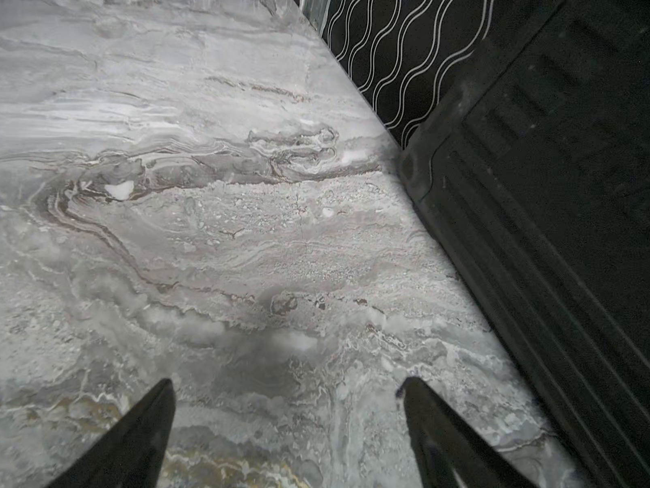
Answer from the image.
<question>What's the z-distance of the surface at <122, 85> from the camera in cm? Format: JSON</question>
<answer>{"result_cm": 25.6}</answer>
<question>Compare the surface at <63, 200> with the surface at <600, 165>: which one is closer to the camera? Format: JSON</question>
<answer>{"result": "surface at <600, 165>"}</answer>
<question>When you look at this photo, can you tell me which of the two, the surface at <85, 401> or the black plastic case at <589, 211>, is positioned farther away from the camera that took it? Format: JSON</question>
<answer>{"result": "black plastic case at <589, 211>"}</answer>
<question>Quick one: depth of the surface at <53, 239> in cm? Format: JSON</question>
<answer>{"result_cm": 17.2}</answer>
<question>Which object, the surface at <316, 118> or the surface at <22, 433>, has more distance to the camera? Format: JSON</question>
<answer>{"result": "surface at <316, 118>"}</answer>
